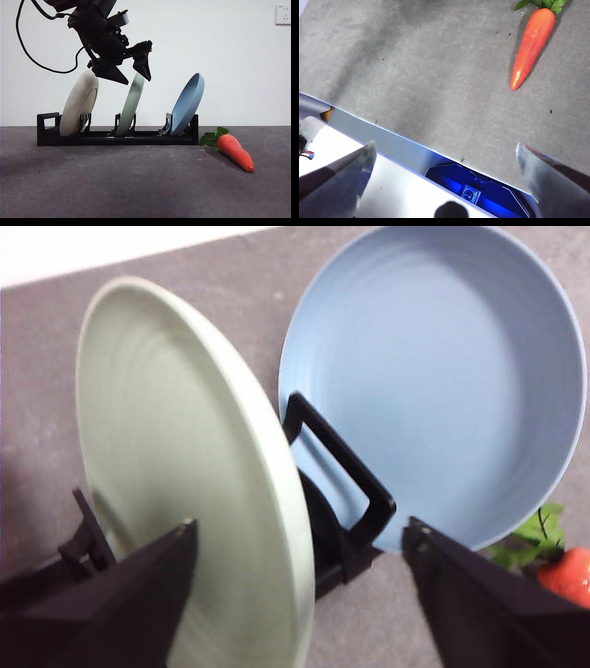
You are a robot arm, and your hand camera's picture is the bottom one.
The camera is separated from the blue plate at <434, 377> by 0.27 meters.
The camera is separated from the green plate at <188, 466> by 0.22 meters.
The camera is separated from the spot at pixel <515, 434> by 0.23 meters.
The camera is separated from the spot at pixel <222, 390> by 0.17 meters.
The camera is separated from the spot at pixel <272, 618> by 0.17 meters.
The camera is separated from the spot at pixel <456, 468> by 0.26 meters.
